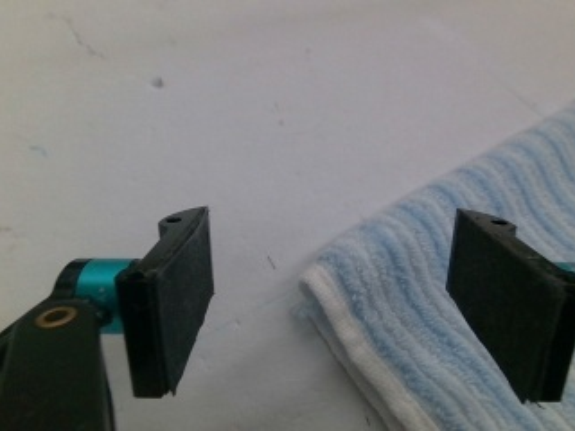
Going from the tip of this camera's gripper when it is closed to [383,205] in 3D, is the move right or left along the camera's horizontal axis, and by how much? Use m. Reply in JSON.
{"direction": "right", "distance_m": 0.029}

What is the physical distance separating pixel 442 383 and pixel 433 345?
12 millimetres

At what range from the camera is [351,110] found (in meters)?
0.19

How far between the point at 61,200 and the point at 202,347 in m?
0.07

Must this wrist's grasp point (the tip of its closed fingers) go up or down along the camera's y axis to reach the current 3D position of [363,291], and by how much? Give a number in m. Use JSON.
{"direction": "down", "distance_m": 0.018}

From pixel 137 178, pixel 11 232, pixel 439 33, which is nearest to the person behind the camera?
pixel 11 232

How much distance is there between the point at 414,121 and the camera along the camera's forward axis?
19.7 cm

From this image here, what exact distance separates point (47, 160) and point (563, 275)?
0.16m

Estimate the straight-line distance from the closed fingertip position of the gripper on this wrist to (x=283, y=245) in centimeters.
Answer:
3.1

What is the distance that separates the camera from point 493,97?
0.22 meters

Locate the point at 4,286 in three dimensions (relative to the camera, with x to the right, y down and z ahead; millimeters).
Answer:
(-84, 21, 117)

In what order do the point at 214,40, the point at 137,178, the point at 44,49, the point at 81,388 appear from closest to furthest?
the point at 81,388, the point at 137,178, the point at 44,49, the point at 214,40

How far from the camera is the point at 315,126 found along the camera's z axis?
181mm

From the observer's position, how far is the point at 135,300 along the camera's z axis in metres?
0.07

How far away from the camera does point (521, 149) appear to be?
0.18m

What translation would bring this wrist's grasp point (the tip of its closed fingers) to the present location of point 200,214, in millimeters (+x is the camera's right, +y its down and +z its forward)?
(-33, -8, -16)

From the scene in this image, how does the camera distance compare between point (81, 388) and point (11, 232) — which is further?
point (11, 232)

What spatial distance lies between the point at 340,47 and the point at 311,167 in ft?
0.32

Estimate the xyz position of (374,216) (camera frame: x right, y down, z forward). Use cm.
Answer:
(3.4, 0.0, 15.3)

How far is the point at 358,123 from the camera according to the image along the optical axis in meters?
0.19

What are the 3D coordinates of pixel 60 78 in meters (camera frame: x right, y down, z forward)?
(-0.099, -0.060, 0.170)

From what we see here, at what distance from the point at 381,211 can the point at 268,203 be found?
1.83 inches

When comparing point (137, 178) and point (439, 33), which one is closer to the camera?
point (137, 178)

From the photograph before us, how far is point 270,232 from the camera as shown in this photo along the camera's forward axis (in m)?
0.14

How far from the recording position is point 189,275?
0.276 feet

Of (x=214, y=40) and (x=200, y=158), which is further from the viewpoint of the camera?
(x=214, y=40)
